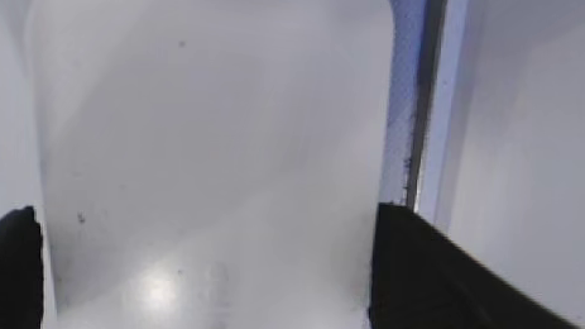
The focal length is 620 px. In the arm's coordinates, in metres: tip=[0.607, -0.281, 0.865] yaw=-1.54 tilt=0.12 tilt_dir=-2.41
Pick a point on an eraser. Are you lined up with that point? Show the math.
Eraser: at (209, 127)
Spot straight below the gripper: (205, 246)
Offset right in the picture: about 0.001 m
Offset up in the picture: about 0.026 m
Picture right, in the arm's axes = (cos(yaw), sin(yaw)) = (cos(-1.54), sin(-1.54)) = (0.031, -1.000)
Picture up, in the arm's axes = (-sin(yaw), cos(yaw)) = (1.000, 0.031)
Move = offset right * picture right + offset up * picture up = 0.001 * (0.031, -1.000) + 0.026 * (1.000, 0.031) = (0.026, 0.000) m
Target = tip + move = (0.607, -0.281) + (0.026, 0.000) = (0.633, -0.281) m
Distance to move = sqrt(0.026^2 + 0.000^2) = 0.026 m
Lined up (within 0.02 m)? 0.026 >= 0.02, so no
